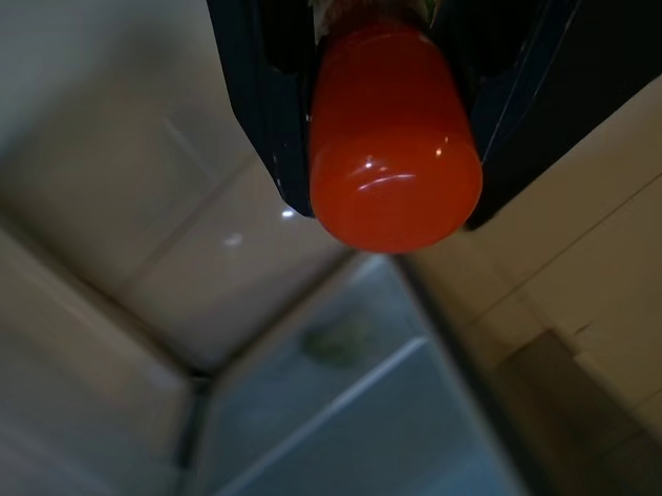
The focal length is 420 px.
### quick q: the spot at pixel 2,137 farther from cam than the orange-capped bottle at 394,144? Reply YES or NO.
YES

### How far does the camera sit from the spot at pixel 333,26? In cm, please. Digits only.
7.5

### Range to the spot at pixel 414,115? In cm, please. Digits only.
6.0

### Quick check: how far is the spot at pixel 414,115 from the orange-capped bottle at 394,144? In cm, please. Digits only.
0.6

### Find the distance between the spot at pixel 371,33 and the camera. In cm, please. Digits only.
6.8

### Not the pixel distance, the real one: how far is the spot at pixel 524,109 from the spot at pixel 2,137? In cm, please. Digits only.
25.9

